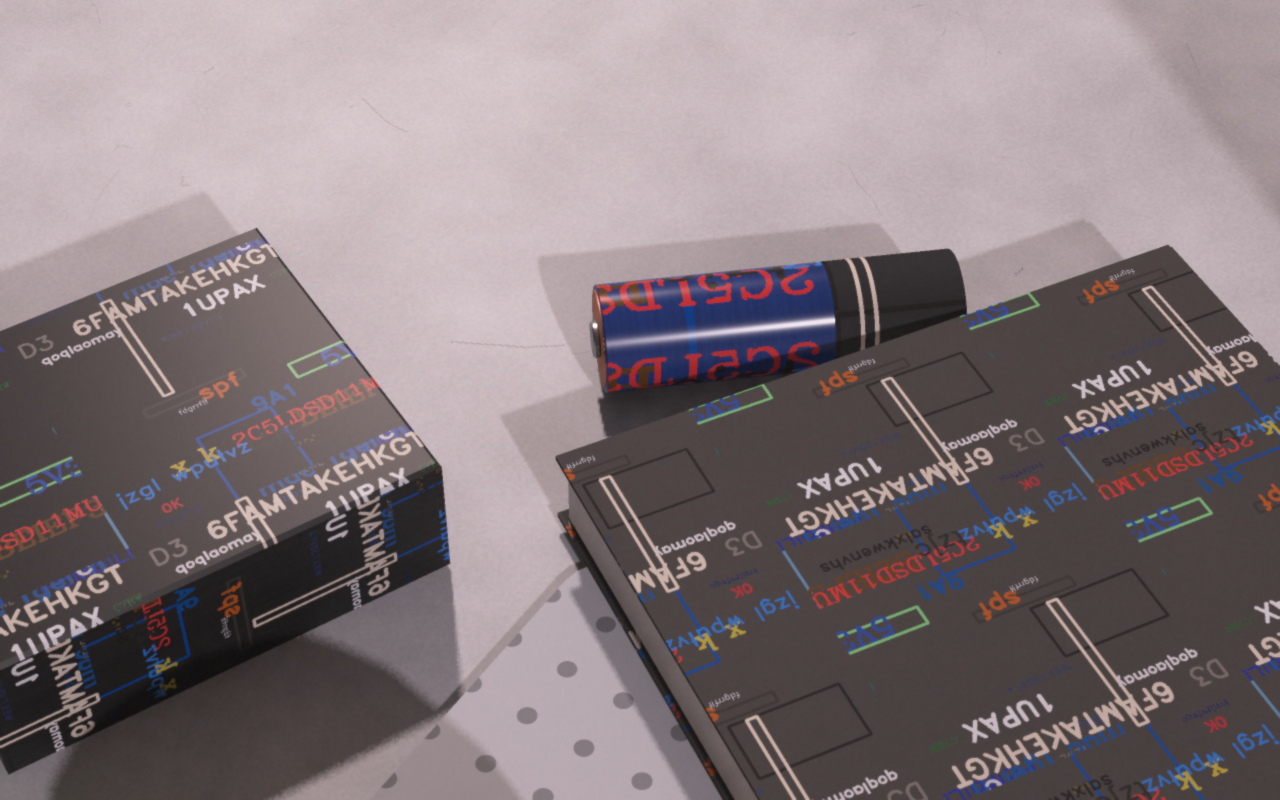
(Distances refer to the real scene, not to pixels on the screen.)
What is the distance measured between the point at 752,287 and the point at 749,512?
0.054 metres

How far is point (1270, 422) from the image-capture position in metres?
0.424

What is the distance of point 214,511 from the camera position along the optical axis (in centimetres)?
39.7

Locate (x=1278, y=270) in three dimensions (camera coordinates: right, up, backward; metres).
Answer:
(0.130, 0.026, -0.479)

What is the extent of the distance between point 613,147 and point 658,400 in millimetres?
75

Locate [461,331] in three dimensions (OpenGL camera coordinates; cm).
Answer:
(-3.5, 1.4, -46.6)

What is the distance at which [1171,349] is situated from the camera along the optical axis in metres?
0.437

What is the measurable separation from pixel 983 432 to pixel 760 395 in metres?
0.041

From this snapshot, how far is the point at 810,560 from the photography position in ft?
1.319

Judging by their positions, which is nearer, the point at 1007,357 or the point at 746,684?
the point at 746,684

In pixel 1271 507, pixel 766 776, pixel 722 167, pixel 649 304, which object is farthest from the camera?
pixel 722 167

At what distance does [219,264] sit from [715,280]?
0.093m

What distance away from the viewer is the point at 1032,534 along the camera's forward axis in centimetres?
40.6

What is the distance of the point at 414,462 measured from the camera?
1.328 feet

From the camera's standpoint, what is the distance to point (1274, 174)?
1.637ft

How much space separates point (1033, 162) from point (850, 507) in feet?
0.407

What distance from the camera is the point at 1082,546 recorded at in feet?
1.327

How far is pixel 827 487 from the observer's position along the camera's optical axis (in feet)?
1.356

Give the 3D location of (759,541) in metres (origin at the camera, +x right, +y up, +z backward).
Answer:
(0.021, -0.024, -0.405)

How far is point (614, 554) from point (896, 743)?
0.197ft

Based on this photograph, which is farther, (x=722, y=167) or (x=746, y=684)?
(x=722, y=167)

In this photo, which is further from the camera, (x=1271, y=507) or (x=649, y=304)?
(x=649, y=304)

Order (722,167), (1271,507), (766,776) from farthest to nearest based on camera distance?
(722,167), (1271,507), (766,776)
